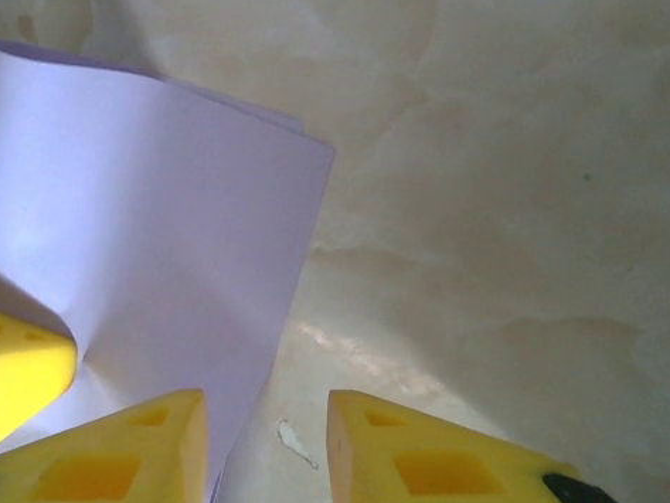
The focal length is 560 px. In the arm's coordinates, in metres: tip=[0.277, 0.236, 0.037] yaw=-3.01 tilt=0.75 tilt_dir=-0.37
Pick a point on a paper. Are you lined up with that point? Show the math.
Paper: pixel (136, 231)
Spot straight below the gripper: (351, 367)
Gap right in the image: about -0.059 m
Gap up in the image: about 0.023 m
Image right, in the arm's axes = (cos(yaw), sin(yaw)) = (cos(-3.01), sin(-3.01)) = (-0.991, -0.131)
Image up, in the arm's axes = (-sin(yaw), cos(yaw)) = (0.131, -0.991)
Move = gap right * image right + gap up * image up = -0.059 * (-0.991, -0.131) + 0.023 * (0.131, -0.991) = (0.061, -0.015) m
New position = tip + move = (0.277, 0.236) + (0.061, -0.015) = (0.338, 0.221) m
Length of the move = sqrt(0.061^2 + (-0.015)^2) = 0.063 m
Lined up (within 0.02 m)? 0.063 >= 0.02, so no
